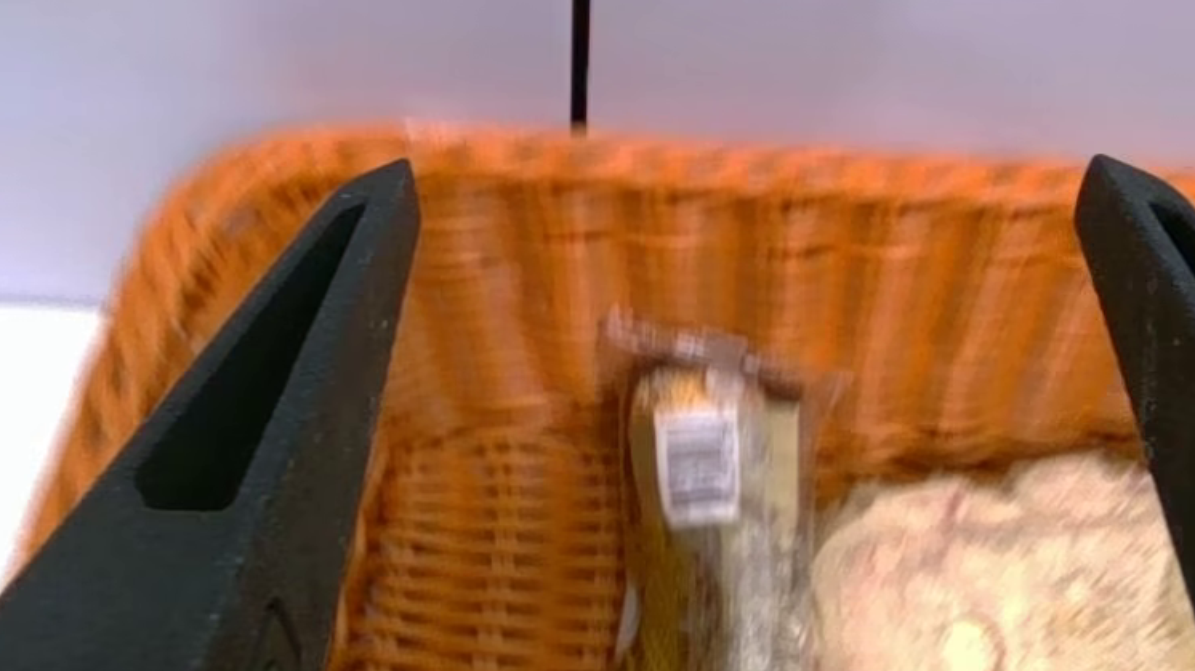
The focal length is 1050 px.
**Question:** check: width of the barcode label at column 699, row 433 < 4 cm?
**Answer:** Yes.

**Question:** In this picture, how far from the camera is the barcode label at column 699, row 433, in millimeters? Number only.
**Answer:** 220

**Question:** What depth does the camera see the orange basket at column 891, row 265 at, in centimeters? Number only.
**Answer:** 23.4

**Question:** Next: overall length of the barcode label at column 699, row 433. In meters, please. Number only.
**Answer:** 0.024

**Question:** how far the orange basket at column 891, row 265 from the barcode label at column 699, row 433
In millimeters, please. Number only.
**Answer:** 58

